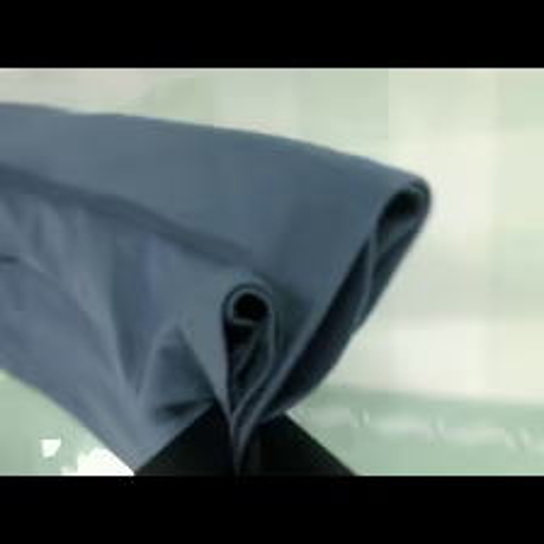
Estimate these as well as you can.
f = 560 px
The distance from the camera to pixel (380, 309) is 26.8 cm.
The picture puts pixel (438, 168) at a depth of 23.0 cm.
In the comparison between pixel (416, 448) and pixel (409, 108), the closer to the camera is pixel (409, 108).
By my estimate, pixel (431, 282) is 25.2 cm from the camera.
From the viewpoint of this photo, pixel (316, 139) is 24.8 cm away.
